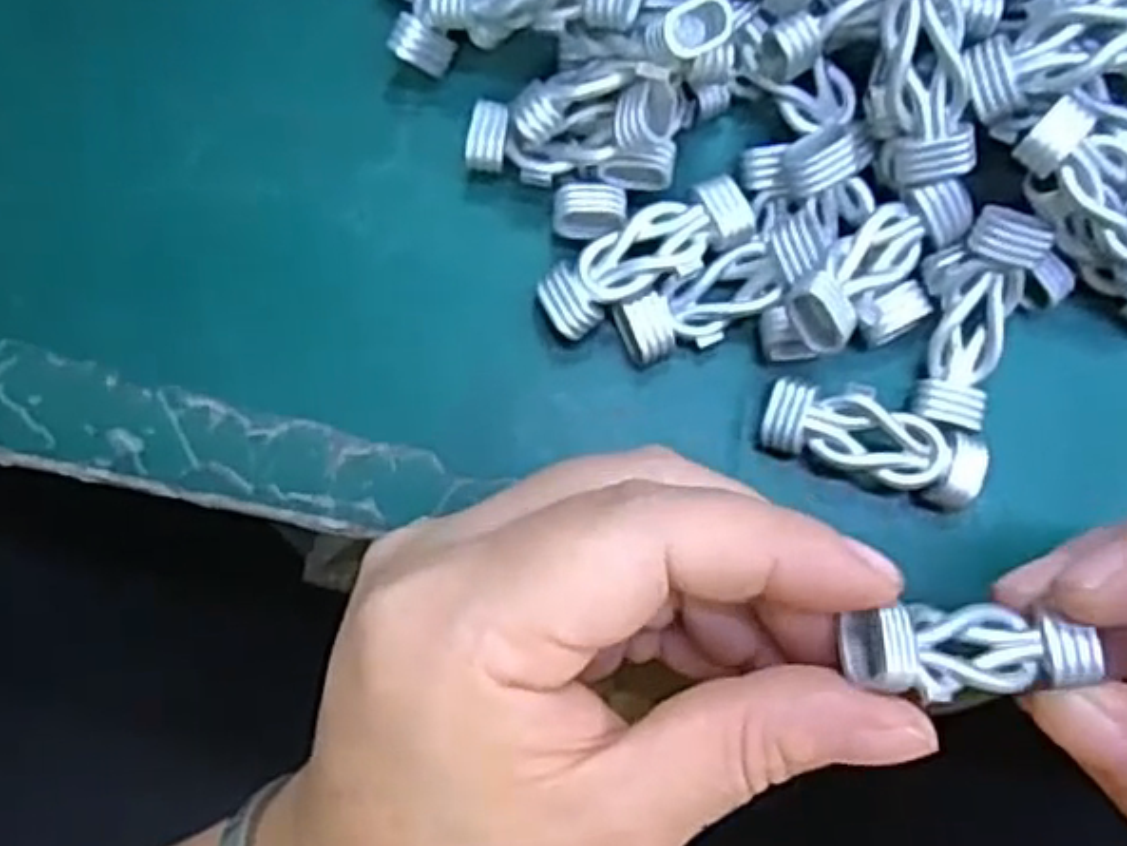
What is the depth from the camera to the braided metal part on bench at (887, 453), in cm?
24.3
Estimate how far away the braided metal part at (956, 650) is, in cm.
19.6
